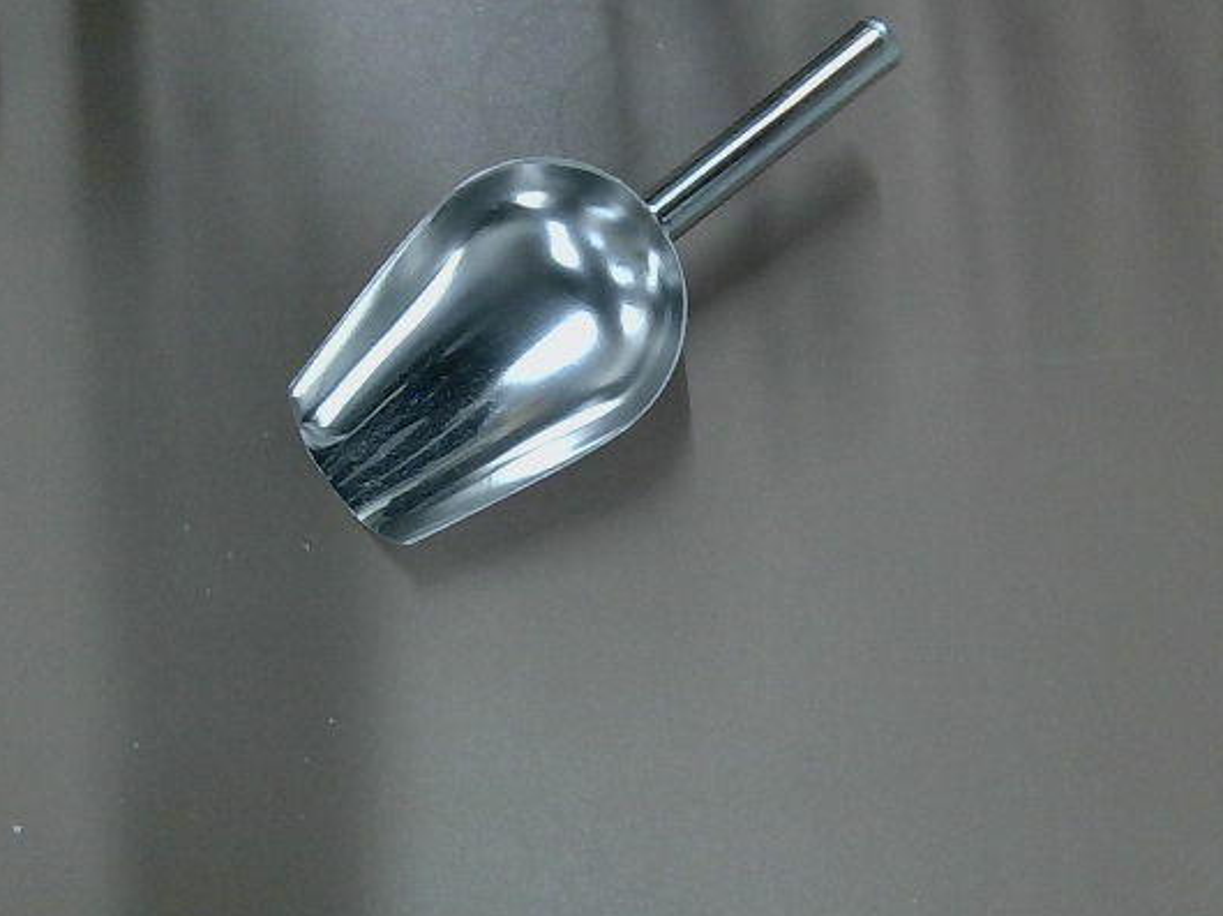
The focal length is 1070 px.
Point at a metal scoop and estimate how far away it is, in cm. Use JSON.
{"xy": [518, 333], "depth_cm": 36.0}
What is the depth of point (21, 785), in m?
0.376
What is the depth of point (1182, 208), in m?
0.387
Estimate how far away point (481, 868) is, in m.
0.376
